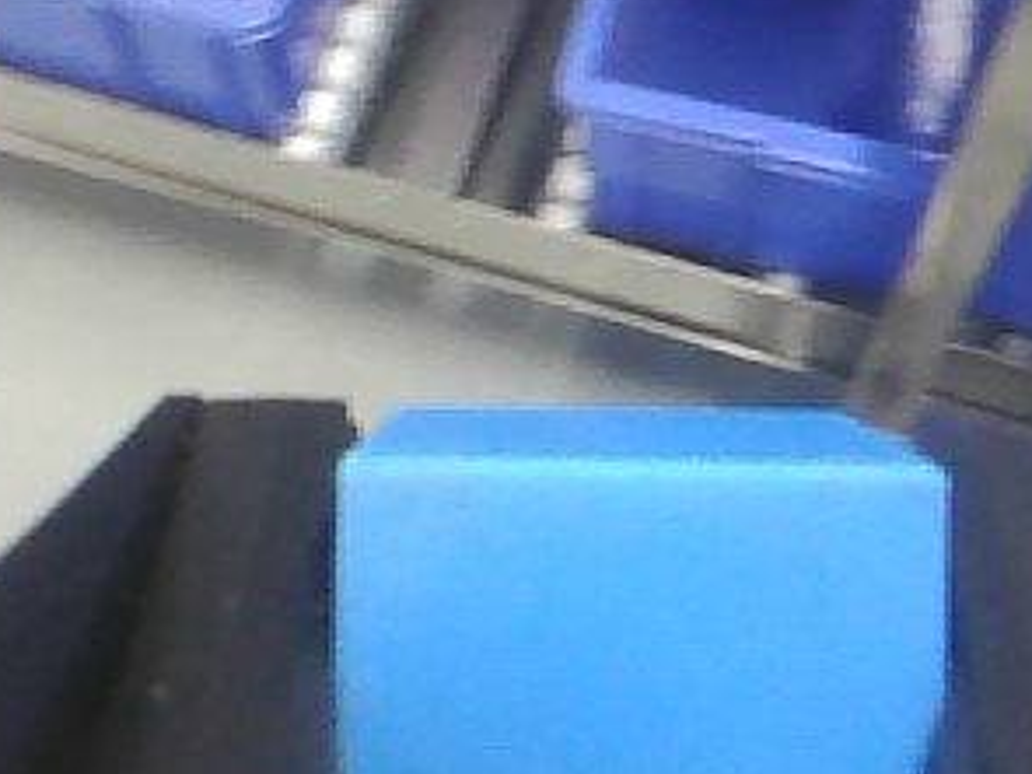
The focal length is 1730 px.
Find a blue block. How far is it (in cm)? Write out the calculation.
Position in the image: (641, 639)
Opposite edges: (345, 746), (926, 755)
Size in pixels = √((926 - 345)² + (755 - 746)²) = 581 px
True size ≈ 3.2 cm
Distance = focal length × true size / size in pixels = 1730 × 3.2 / 581 = 9.5 cm
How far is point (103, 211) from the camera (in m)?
1.290
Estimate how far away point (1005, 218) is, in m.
0.841
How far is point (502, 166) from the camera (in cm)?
109.9
